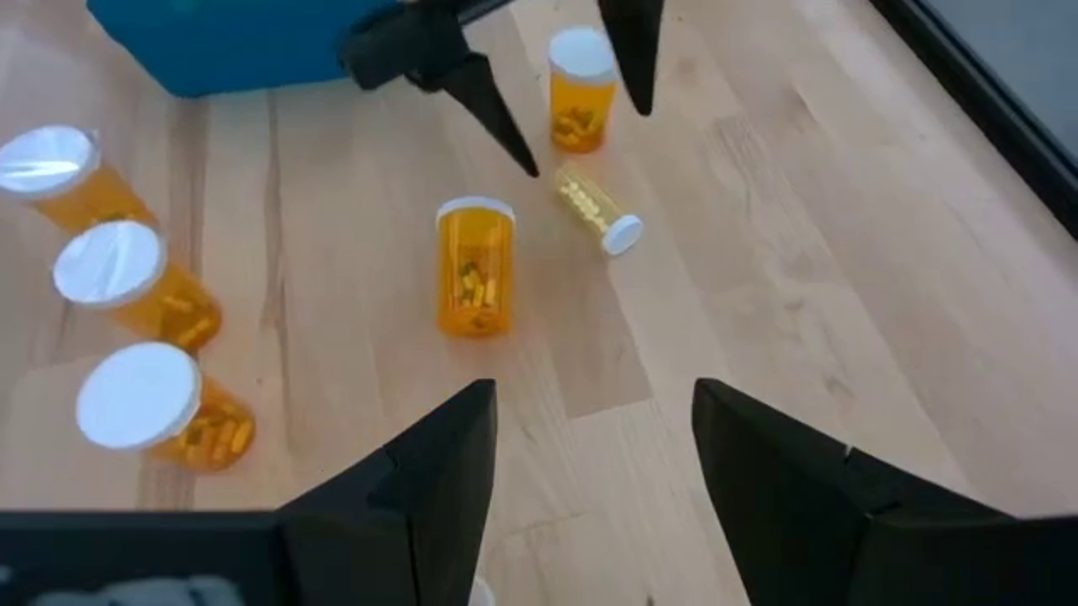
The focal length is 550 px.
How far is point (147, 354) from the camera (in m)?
0.23
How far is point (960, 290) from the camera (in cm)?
32.5
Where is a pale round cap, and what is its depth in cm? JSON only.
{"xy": [51, 157], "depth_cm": 27.3}
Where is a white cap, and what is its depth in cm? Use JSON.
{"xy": [140, 389], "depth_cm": 21.9}
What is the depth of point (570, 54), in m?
0.32
